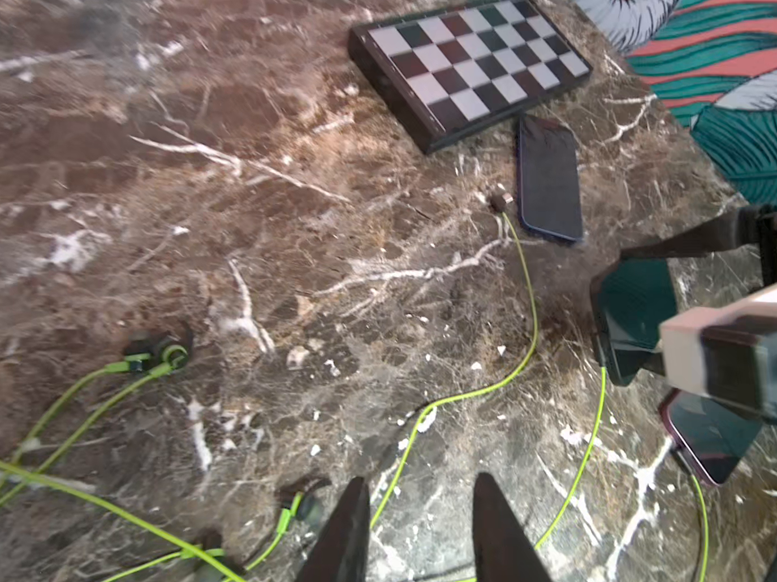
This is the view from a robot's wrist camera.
Forward distance along the gripper's axis, fingertips to the checkerboard at pixel <461, 66> (millimeters)?
Answer: 397
What distance along the pointing axis separates the jaws from the black phone at pixel <548, 177> (millimeters)?
Answer: 351
Is the checkerboard at pixel <461, 66> left or right of the robot hand?
Answer: right
so is the black phone at pixel <548, 177> left of the tool tip or what
Answer: no
